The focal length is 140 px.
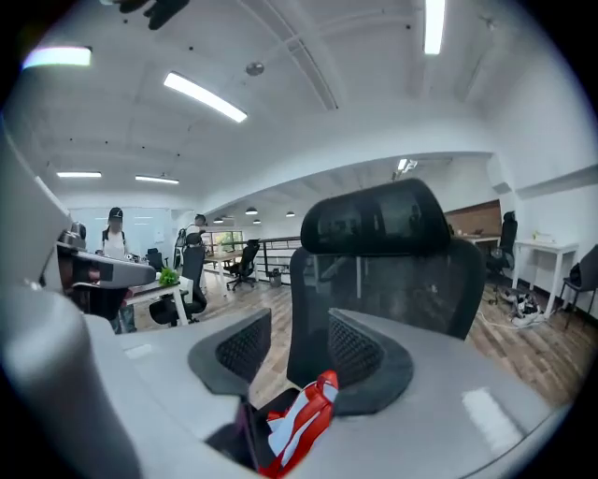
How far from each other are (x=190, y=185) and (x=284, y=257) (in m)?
4.607

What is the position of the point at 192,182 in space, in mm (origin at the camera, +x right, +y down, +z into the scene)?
(-4077, -2168, 4428)

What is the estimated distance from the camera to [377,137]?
1.911 m

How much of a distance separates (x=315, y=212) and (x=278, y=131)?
348.3 cm

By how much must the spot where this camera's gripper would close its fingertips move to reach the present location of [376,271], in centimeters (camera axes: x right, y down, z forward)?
(19.5, 2.5, 20.9)

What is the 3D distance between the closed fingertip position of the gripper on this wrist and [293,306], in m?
0.378

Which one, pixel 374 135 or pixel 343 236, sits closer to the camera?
pixel 343 236

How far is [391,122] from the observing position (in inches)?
69.00

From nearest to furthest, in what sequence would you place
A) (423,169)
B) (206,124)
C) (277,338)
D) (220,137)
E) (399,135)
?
(277,338) < (399,135) < (206,124) < (220,137) < (423,169)

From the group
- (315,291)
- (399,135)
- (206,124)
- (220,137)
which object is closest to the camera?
(315,291)

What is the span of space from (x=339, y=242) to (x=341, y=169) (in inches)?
98.25

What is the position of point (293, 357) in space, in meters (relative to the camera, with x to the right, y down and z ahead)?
(-0.017, 0.395, 0.391)

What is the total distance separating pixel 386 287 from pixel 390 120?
2965 mm

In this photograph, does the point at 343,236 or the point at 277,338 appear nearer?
the point at 343,236

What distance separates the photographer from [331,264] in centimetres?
39.6

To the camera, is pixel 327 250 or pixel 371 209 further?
pixel 327 250

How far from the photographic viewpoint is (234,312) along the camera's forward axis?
1.899 meters

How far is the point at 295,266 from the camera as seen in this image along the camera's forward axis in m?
0.474

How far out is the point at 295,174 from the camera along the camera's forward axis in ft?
8.948

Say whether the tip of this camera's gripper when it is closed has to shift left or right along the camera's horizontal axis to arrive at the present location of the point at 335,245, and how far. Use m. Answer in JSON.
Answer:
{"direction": "right", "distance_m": 0.106}

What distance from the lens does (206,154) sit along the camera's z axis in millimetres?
3405

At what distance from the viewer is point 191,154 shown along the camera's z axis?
10.523ft

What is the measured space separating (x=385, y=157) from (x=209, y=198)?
5.211m

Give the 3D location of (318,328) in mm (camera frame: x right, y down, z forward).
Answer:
(57, 262, 373)

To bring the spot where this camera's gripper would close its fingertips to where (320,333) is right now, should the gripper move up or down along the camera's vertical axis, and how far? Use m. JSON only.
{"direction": "down", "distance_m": 0.219}

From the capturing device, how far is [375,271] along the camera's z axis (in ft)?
1.039

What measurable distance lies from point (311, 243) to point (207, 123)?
150.56 inches
